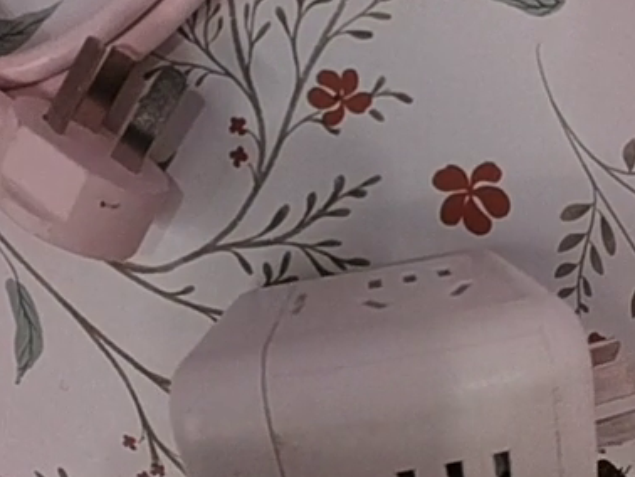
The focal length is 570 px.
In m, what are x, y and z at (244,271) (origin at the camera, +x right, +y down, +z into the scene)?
(-0.016, 0.007, 0.126)

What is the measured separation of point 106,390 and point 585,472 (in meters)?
0.109

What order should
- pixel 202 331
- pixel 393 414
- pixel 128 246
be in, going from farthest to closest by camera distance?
pixel 202 331, pixel 128 246, pixel 393 414

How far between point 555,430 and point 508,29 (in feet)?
0.284

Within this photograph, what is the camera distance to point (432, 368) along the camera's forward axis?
0.224ft

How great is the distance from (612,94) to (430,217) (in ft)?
0.167

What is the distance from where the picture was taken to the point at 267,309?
98 mm

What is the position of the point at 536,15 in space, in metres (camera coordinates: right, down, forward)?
(0.048, -0.049, 0.114)

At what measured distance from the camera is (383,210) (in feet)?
0.400

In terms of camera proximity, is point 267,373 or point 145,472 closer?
point 267,373

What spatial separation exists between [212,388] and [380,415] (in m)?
0.022

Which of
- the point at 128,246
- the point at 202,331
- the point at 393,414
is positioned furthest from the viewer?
the point at 202,331

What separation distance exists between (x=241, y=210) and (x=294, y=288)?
0.076 ft

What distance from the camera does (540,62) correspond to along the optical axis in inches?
4.53

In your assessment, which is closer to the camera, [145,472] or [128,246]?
[128,246]

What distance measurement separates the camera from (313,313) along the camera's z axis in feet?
0.294

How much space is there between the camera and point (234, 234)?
125mm

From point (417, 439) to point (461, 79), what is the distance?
7.9 centimetres

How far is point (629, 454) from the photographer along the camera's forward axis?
0.126 m

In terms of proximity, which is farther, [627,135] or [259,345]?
[627,135]

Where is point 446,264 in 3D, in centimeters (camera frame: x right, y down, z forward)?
(2.4, 0.5, 10.7)

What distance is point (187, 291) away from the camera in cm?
12.8

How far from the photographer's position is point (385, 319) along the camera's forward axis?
7.7 cm
